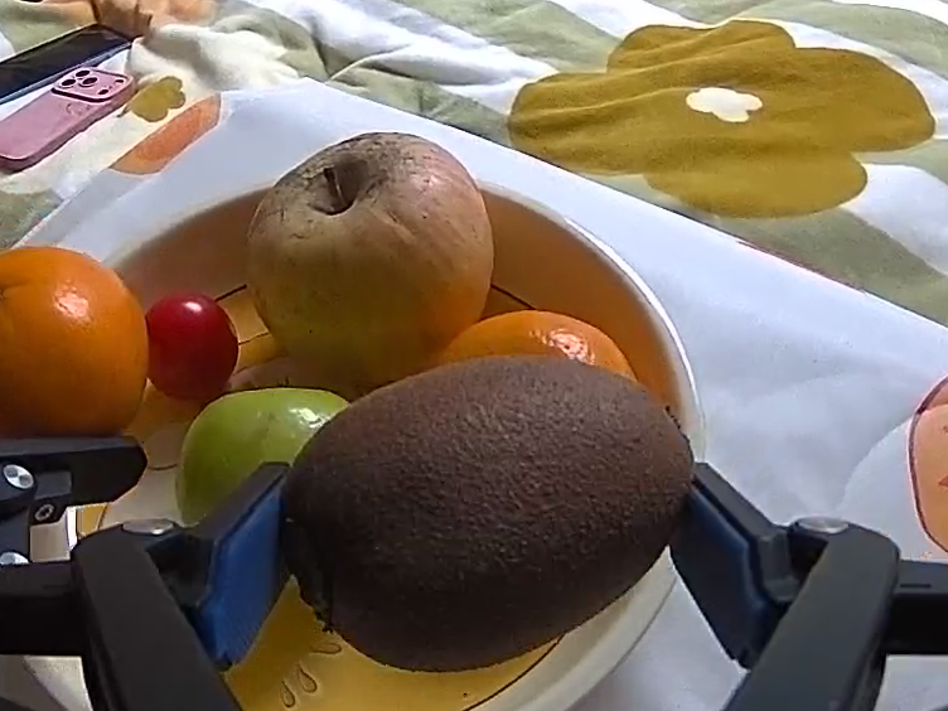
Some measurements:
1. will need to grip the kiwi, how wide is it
5.7 centimeters
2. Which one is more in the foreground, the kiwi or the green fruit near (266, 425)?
the kiwi
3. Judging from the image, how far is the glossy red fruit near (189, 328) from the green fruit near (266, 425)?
6.4 centimeters
